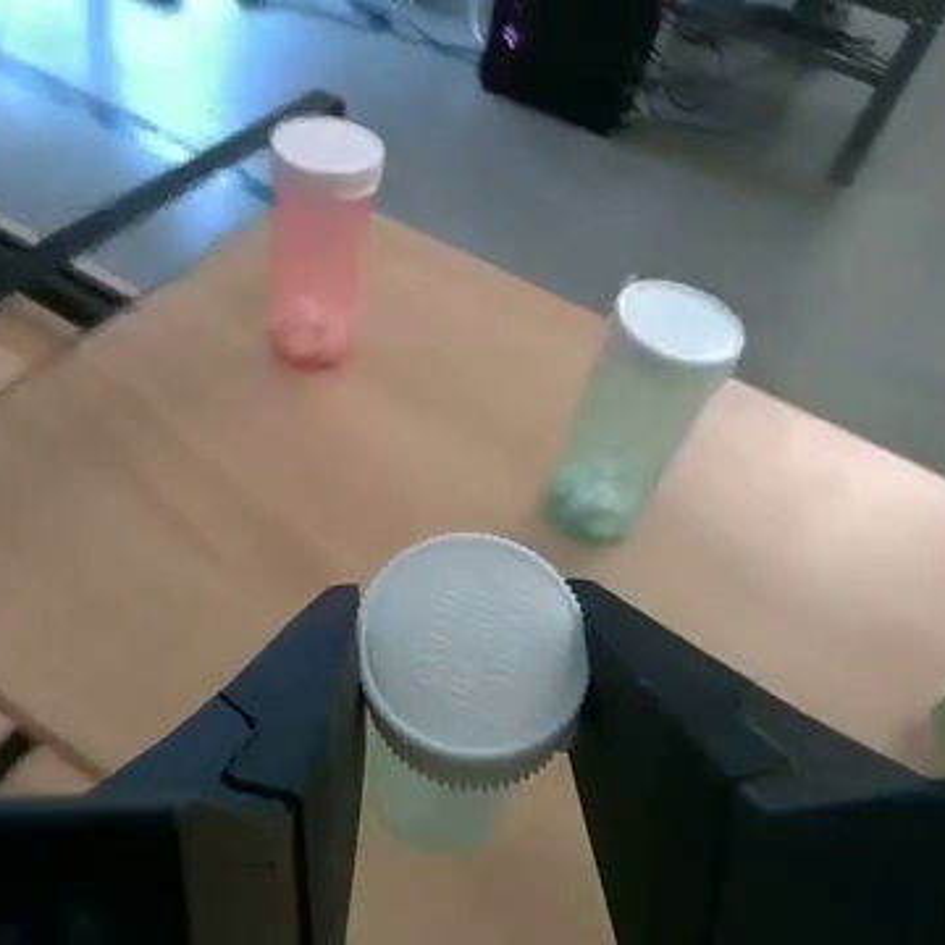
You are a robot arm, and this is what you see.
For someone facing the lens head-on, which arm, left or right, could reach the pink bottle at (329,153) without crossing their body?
right
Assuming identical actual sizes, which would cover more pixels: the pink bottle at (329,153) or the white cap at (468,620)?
the white cap
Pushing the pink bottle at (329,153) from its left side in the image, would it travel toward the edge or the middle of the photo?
the middle
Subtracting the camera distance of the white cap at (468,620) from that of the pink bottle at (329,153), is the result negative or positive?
positive
